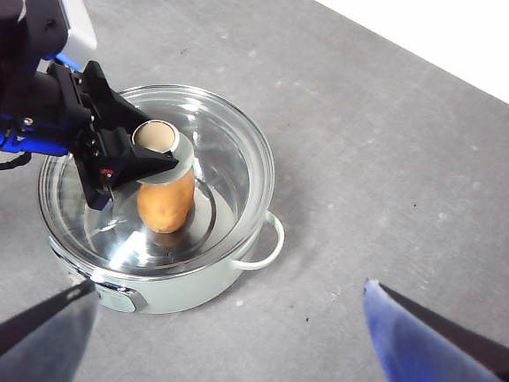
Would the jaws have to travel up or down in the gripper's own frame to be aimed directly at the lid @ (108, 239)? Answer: Down.
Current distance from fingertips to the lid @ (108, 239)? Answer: Approx. 37.9 centimeters.
